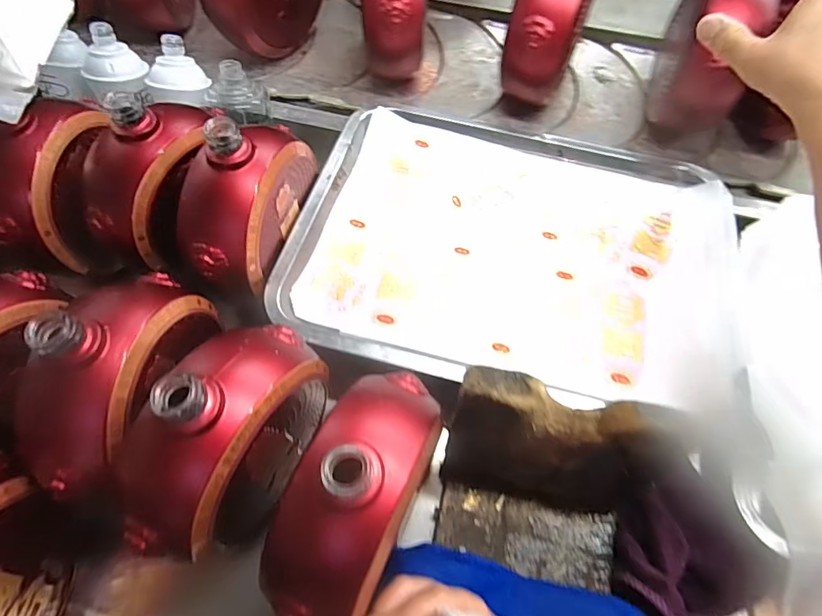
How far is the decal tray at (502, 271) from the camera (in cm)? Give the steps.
Edges: (278, 256), (738, 345)
Real span ≈ 38.2 cm
Span in pixels = √((738 − 278)² + (345 − 256)²) = 469 px
Focal length ≈ 480 px
Distance from the camera = focal length × real span / span in pixels = 480 × 38.2 / 469 = 39.1 cm
